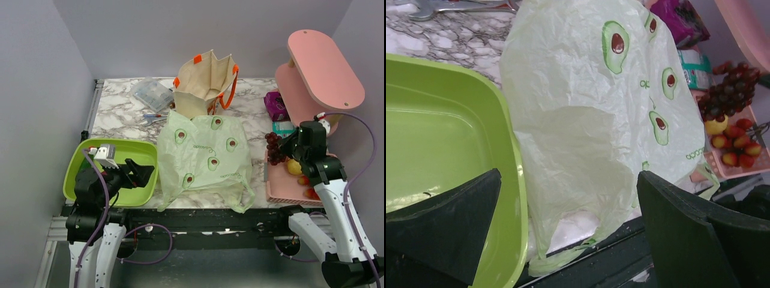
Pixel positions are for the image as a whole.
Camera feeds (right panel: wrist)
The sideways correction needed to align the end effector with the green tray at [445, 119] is 18.5 centimetres to the left.
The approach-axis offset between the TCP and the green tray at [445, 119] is 16.2 centimetres.
